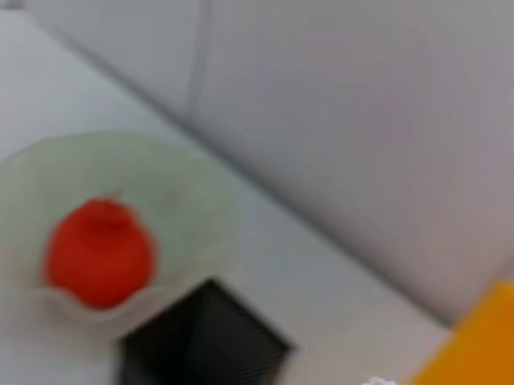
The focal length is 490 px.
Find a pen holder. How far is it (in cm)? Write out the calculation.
Location: (205, 346)
Edges: (134, 332), (275, 332)
Size in pixels = 275 - 134 = 141 px
True size ≈ 8.7 cm
Distance from the camera = focal length * true size / size in pixels = 490 * 8.7 / 141 = 30.2 cm
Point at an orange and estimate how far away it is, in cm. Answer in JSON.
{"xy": [99, 253], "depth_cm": 38.2}
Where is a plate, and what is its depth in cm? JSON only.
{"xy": [185, 201], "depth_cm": 49.2}
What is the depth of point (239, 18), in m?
0.529
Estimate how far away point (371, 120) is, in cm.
47.2
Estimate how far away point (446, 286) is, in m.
0.493
